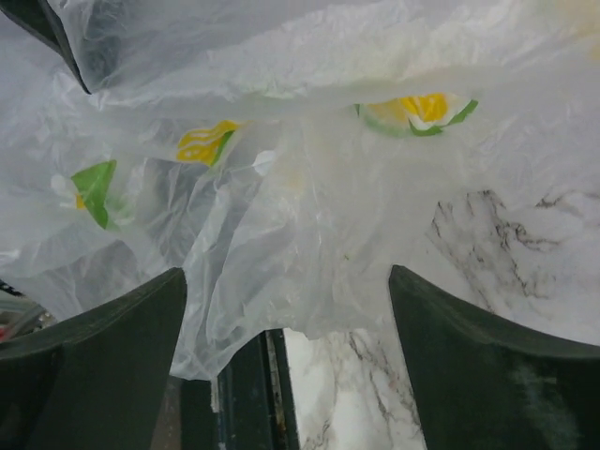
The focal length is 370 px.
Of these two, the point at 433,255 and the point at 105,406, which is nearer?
the point at 105,406

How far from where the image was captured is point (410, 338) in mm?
123

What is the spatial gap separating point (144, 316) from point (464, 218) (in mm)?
215

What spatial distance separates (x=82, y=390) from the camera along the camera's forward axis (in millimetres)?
79

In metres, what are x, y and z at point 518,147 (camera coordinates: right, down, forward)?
(0.142, -0.052, 0.239)

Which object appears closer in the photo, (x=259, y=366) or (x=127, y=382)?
(x=127, y=382)

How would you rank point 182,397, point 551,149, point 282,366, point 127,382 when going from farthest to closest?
point 182,397, point 282,366, point 551,149, point 127,382

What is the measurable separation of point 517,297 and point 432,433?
0.148 metres

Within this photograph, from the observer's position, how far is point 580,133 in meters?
0.220

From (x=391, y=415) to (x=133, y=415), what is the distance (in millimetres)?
195

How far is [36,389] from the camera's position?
6.5 centimetres

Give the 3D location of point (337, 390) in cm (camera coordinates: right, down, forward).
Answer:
(2.6, 12.4, 27.7)

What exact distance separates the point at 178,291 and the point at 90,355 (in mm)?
58

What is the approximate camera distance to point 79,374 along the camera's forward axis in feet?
0.254

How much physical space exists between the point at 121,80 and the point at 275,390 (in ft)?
0.919

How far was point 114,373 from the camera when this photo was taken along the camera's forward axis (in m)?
0.092

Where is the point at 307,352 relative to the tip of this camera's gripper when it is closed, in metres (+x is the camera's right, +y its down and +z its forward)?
(0.010, 0.084, 0.155)

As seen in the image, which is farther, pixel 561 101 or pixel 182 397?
pixel 182 397

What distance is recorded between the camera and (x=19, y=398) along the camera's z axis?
6.1 cm

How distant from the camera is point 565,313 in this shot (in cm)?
20.1

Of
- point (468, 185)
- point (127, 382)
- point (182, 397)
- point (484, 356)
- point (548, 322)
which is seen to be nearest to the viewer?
point (484, 356)

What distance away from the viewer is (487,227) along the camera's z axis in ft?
0.788

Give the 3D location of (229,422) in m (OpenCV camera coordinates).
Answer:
(-0.068, 0.180, 0.337)

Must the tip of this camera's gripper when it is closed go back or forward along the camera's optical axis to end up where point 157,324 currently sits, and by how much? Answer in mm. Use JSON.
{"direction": "back", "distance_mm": 30}

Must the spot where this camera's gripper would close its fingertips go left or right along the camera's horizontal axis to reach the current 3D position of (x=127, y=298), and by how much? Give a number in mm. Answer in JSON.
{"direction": "left", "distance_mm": 47}

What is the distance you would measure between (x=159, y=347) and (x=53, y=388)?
0.051 meters

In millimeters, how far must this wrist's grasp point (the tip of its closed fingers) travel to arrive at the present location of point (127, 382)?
69
